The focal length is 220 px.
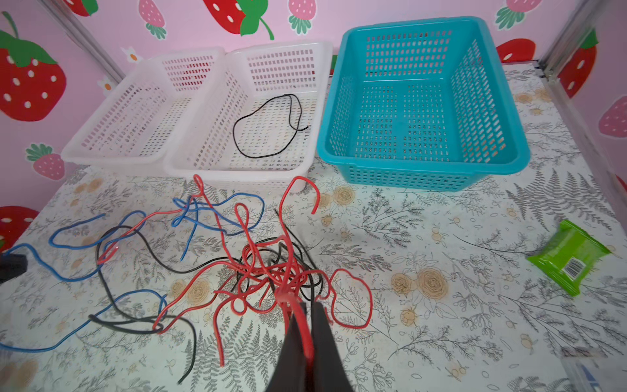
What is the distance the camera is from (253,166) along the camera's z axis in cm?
47.1

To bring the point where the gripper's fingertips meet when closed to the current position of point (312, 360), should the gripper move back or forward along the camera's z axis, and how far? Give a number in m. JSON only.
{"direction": "back", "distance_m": 0.026}

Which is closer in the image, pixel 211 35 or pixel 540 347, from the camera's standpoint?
pixel 540 347

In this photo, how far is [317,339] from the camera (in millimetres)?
73

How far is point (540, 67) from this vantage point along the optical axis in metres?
0.497

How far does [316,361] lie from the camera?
0.065 meters

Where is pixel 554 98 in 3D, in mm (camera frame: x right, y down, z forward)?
(478, -170, 426)

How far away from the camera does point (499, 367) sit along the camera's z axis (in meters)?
0.253

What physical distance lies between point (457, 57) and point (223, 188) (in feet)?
1.794

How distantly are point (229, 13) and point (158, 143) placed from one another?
0.353m

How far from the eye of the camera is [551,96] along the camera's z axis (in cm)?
42.9

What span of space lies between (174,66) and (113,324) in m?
0.586

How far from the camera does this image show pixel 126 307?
37.0 centimetres

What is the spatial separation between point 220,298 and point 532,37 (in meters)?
0.792

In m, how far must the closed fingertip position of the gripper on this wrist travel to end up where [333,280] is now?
0.250

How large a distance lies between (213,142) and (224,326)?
1.072ft

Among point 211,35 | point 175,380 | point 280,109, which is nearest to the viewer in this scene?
point 175,380

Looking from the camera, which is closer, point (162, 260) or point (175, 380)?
point (175, 380)

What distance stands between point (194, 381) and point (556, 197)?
1.920 ft

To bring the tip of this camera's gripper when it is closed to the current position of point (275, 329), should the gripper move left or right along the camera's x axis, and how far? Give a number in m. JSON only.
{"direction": "left", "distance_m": 0.050}

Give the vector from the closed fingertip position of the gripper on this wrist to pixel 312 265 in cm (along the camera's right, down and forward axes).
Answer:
(0.4, 5.7, 25.4)

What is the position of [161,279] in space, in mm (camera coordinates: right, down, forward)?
(-260, 142, 385)

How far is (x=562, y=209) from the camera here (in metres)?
0.324

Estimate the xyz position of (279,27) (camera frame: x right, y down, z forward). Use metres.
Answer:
(-0.075, -0.382, 0.547)

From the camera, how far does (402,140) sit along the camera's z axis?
1.424 feet

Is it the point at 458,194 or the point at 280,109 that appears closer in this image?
the point at 458,194

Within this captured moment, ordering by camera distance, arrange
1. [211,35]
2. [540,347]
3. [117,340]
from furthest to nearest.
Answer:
[211,35] → [117,340] → [540,347]
